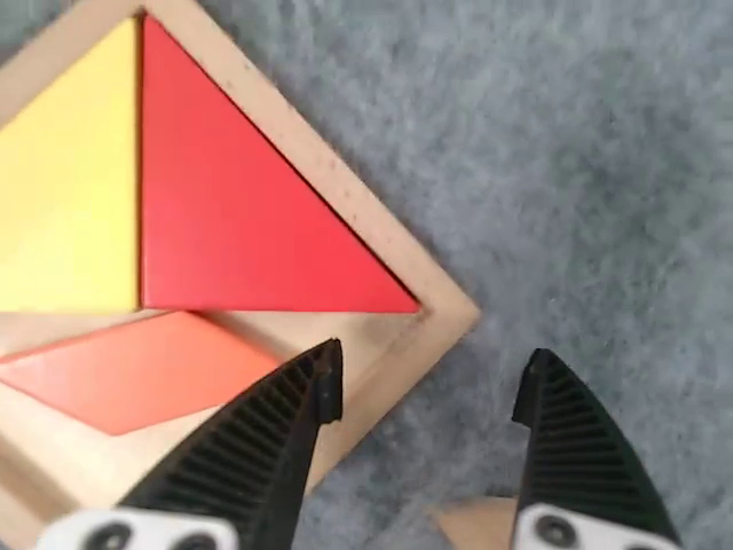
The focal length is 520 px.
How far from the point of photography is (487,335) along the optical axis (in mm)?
148

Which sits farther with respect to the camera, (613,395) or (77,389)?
(613,395)

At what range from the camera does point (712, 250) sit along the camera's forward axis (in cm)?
15.6

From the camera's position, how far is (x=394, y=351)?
13.6 cm

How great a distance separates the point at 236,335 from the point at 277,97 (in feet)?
0.202

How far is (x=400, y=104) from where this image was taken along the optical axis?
0.468 ft

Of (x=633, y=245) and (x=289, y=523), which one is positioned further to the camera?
(x=633, y=245)

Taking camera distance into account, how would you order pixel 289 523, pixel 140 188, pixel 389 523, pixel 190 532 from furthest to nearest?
pixel 389 523 > pixel 140 188 > pixel 289 523 > pixel 190 532

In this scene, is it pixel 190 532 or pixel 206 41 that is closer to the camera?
pixel 190 532

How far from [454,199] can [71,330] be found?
4.20 inches

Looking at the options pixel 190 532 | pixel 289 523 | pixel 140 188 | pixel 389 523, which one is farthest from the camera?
pixel 389 523

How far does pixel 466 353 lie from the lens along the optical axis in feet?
0.483

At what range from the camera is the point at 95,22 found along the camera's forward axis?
123 millimetres

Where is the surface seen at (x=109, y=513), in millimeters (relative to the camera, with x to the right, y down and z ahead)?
(-35, 35, 74)

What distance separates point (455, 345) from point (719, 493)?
9.7 centimetres

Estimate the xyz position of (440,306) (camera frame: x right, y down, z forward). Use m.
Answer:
(0.021, 0.010, 0.138)

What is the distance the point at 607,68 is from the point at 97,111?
0.137m

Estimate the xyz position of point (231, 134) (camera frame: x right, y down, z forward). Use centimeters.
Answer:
(-3.2, -3.3, 12.8)

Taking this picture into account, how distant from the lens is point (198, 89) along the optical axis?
12.7 cm

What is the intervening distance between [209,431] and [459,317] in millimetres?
72

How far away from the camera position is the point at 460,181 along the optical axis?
14.6 centimetres

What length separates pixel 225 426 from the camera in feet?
0.310

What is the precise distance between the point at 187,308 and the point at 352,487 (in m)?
0.067
